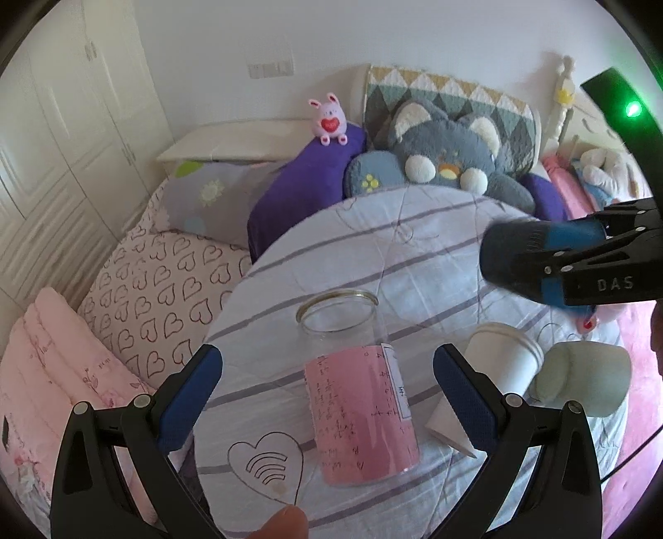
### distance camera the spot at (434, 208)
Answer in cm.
31.3 cm.

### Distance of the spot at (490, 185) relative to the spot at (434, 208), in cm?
53.2 cm.

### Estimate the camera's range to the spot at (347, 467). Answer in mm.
114 mm.

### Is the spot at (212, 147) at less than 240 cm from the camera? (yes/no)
Yes.

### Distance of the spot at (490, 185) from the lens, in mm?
645 mm.

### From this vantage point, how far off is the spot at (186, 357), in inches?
25.4 in.

